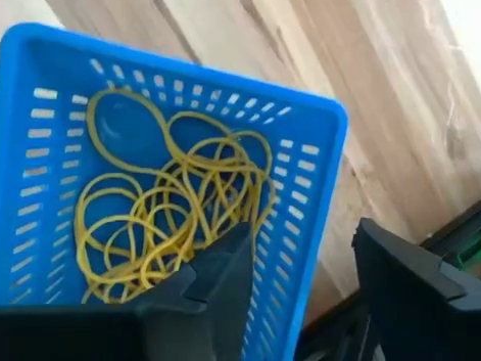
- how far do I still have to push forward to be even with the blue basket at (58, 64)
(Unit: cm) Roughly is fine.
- 2 cm
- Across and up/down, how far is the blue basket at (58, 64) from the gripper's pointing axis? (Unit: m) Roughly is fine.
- Left by 0.08 m / up by 0.05 m
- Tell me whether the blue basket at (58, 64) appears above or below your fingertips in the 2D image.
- Above
